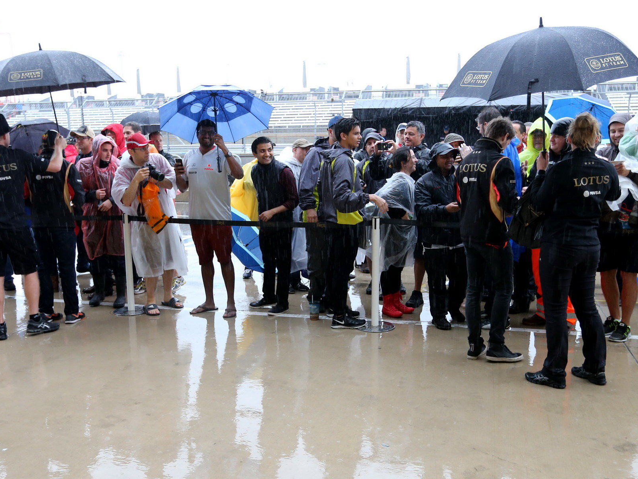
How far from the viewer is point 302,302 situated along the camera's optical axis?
609cm

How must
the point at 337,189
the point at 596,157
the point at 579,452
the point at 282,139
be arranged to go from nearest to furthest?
the point at 579,452 < the point at 596,157 < the point at 337,189 < the point at 282,139

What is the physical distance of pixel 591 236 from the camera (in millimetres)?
3763

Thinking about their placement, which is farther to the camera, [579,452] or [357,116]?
[357,116]

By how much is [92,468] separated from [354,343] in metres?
2.40

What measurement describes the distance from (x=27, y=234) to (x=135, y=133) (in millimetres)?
1347

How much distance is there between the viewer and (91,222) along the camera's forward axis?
589 cm

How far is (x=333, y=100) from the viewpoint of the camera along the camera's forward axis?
21.6 meters

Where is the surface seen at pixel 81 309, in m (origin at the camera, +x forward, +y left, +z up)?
(5.91, 2.53, -0.75)

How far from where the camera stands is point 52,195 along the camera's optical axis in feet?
17.3

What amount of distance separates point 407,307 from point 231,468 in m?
3.08

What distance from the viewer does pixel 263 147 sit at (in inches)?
216

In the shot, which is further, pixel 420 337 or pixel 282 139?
pixel 282 139

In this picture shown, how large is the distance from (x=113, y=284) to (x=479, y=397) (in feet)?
15.3

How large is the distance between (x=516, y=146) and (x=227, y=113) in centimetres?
325

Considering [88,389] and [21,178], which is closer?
[88,389]

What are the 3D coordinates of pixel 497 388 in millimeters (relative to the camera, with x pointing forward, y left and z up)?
(3895, -1214, -1020)

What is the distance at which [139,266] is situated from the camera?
565cm

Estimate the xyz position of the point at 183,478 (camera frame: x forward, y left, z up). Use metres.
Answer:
(2.85, 0.70, -1.22)

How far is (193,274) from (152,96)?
21.3 meters

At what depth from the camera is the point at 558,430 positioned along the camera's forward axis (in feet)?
10.9

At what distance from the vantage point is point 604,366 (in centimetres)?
394

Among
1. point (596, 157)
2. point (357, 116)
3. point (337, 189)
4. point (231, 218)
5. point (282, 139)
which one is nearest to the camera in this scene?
point (596, 157)
